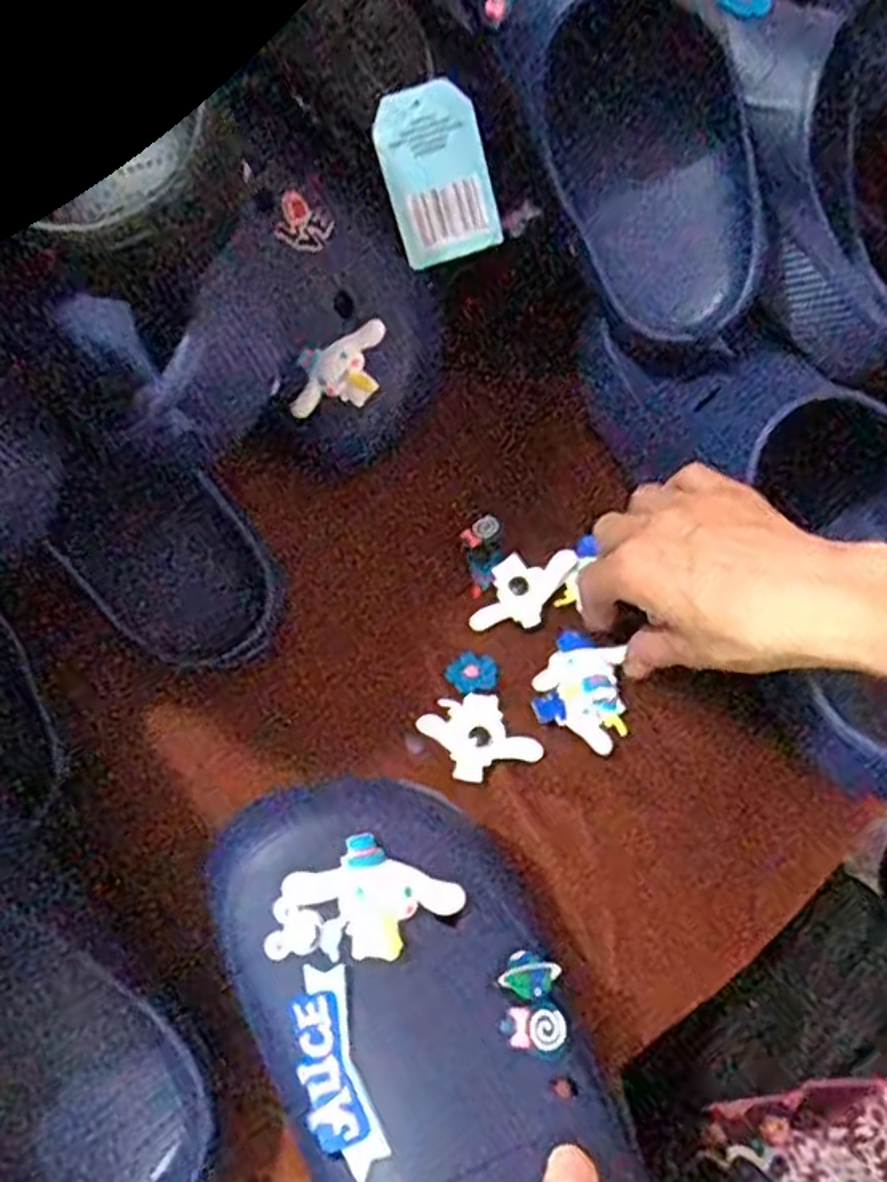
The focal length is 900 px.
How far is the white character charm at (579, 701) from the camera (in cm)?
43.7
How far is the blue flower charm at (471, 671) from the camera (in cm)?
44.6
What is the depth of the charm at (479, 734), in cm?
42.8
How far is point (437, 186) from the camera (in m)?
0.442
